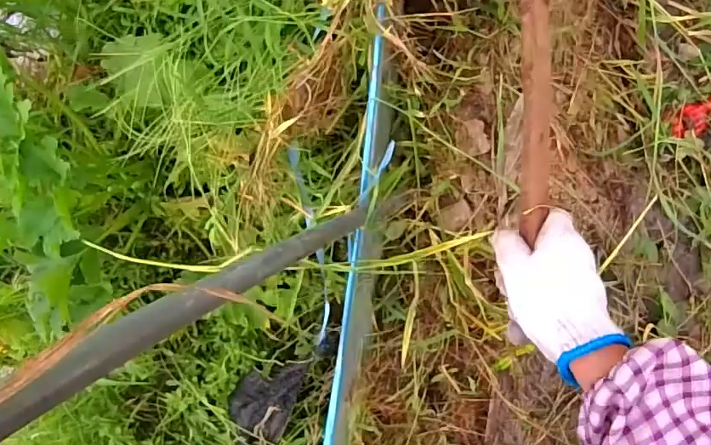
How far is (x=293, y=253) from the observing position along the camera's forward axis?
1.601ft

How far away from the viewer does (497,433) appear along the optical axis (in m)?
0.869

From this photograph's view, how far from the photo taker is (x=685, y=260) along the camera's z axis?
2.228 feet

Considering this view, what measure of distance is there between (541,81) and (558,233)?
139 mm

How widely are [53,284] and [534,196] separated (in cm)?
84.0

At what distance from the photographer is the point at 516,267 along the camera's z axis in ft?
1.198

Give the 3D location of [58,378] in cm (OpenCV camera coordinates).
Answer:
(-14.7, 8.0, 22.2)

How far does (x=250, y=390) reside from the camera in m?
1.077

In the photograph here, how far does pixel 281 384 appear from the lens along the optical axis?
3.070 ft

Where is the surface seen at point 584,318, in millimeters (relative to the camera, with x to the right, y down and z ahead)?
(150, 65, 318)

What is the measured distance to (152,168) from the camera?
1.121 m

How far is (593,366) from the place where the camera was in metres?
0.303

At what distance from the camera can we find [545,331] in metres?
0.329

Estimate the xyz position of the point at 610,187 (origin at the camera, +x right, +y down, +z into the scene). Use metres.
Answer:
(0.387, -0.048, 0.729)
